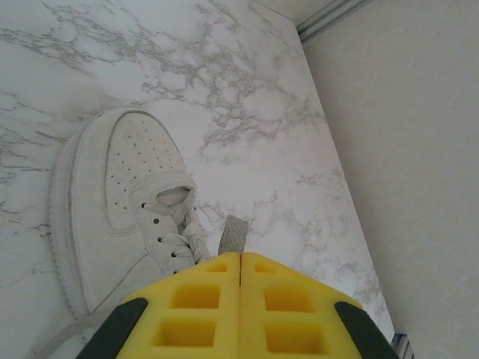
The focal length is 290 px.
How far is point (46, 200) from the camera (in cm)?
21.3
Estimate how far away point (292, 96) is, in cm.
54.5
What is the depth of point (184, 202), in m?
0.211
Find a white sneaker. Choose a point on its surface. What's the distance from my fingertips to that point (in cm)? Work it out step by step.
Where the fingertips would meet: at (241, 269), depth: about 9.5 cm
White sneaker: at (127, 231), depth: about 19.5 cm
Ahead = object depth - fingertip depth = 19.5 - 9.5 = 10.0 cm
Right of the fingertips: about -7.5 cm
Down from the fingertips: about 0.6 cm
Straight-line distance = sqrt(ahead^2 + right^2 + down^2) = sqrt(10.0^2 + (-7.5)^2 + 0.6^2) = 12.5 cm
